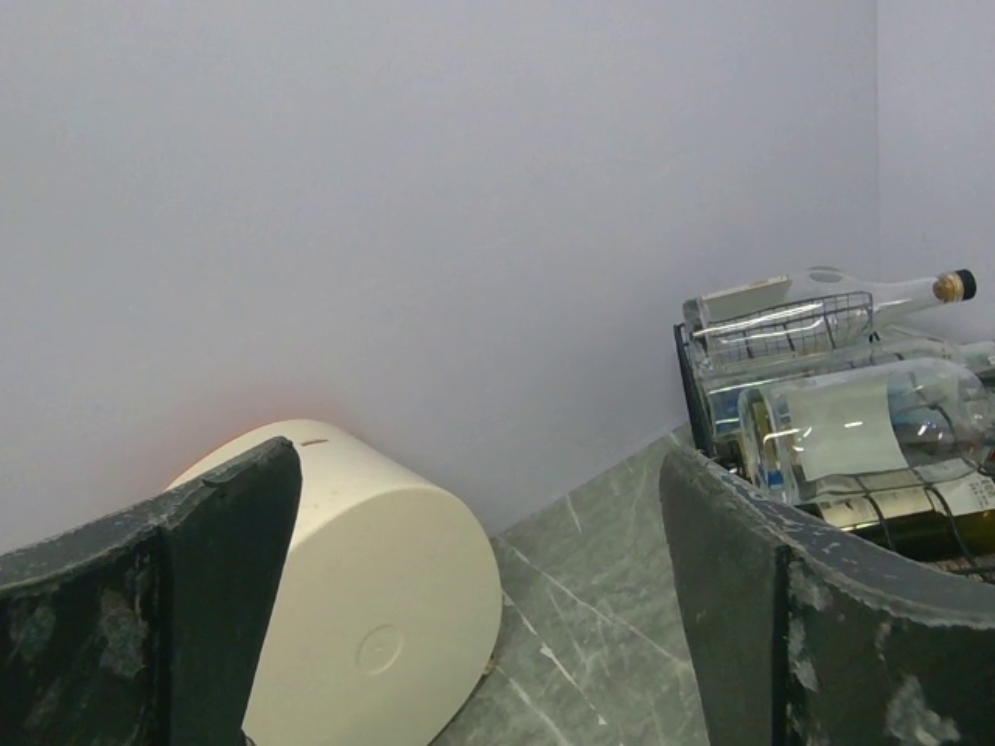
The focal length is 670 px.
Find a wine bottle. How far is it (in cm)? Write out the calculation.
Location: (893, 426)
Opposite edges: (904, 360), (924, 483)
Span in the image = √((924 − 904)² + (483 − 360)²) = 125 px
Real span ≈ 9.7 cm
Distance from the camera = focal length × real span / span in the image = 670 × 9.7 / 125 = 52.0 cm
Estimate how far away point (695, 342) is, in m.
0.644
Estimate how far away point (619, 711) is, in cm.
52.3
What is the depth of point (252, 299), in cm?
55.3
